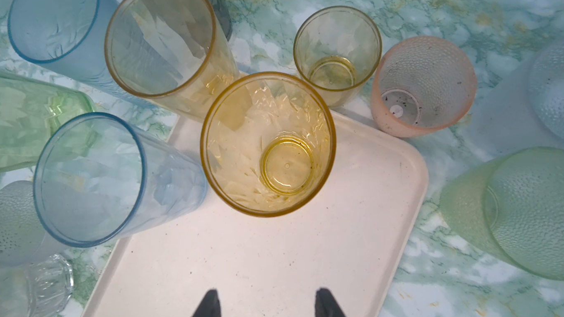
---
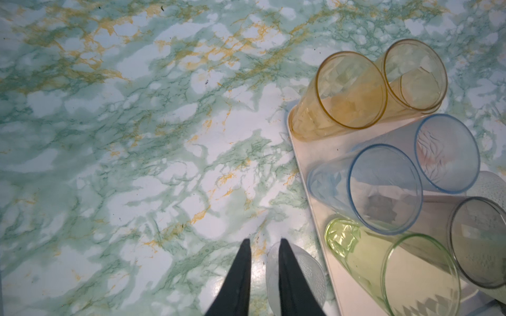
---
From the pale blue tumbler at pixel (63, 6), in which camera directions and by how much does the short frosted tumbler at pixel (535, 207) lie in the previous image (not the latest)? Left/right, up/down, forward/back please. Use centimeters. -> Right 35 cm, down 15 cm, back 8 cm
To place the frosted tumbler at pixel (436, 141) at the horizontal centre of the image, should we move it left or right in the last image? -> Left
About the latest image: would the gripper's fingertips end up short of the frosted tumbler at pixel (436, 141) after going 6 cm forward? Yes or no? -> Yes
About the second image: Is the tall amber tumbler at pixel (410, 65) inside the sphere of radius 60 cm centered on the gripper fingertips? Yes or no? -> Yes
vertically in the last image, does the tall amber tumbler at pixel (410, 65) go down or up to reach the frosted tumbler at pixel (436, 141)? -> Down
